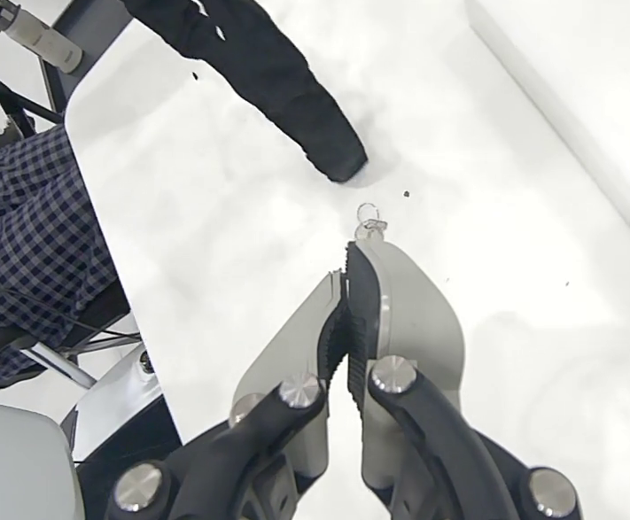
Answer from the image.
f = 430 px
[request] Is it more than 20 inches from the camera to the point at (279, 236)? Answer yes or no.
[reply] No
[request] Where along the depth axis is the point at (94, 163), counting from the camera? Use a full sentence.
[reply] The scene depth at the point at (94, 163) is 22.1 inches.
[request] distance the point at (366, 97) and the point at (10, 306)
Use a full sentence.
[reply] The straight-line distance between the point at (366, 97) and the point at (10, 306) is 25.2 inches.
